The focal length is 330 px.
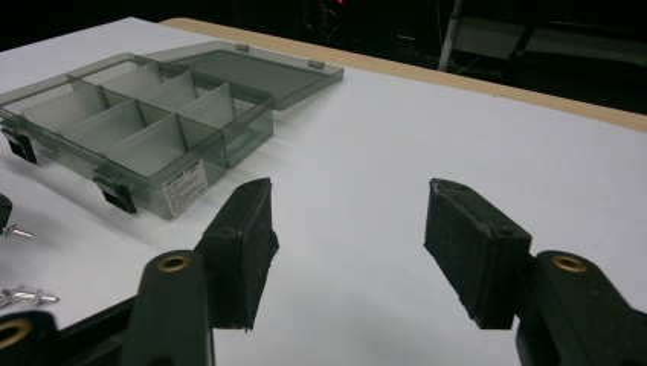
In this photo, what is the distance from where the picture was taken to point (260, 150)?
0.29 m

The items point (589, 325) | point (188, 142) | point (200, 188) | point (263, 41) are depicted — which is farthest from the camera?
point (263, 41)

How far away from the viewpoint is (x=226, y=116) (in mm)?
311

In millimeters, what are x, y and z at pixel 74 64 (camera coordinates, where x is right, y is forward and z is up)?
(-322, 425, 152)

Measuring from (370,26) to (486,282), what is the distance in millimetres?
1953

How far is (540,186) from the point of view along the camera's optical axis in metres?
0.26

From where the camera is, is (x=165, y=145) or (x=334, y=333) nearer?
(x=334, y=333)

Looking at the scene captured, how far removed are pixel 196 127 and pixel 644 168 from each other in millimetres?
370

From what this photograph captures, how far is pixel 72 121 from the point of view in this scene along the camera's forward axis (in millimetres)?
283

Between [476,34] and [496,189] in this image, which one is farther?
[476,34]

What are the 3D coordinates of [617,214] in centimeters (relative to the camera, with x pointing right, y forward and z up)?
(21.4, 23.9, -2.3)

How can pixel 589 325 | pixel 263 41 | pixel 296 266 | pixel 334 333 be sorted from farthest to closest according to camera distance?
pixel 263 41
pixel 296 266
pixel 334 333
pixel 589 325

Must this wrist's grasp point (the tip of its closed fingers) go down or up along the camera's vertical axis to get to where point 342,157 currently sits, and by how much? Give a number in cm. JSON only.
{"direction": "up", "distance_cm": 2.8}

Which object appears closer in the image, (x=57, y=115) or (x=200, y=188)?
(x=200, y=188)

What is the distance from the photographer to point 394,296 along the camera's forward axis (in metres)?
0.19

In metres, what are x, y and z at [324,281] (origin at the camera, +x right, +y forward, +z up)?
(0.001, 0.196, -0.059)

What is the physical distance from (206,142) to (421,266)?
165 millimetres

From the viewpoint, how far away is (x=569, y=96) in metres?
0.79

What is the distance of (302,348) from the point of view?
16.8 cm

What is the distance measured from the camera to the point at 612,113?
383 mm

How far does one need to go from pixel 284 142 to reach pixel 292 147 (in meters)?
0.01

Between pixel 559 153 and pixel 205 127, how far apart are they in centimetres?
30.1

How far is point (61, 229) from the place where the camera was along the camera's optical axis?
0.22m

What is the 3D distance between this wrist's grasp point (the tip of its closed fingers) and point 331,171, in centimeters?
15.9

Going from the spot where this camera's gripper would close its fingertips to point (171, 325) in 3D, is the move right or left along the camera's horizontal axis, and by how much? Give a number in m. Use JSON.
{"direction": "left", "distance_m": 0.033}

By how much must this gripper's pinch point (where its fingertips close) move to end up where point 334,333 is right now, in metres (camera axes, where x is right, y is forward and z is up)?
(-0.002, 0.061, -0.073)

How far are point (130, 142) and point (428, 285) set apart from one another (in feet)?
0.72
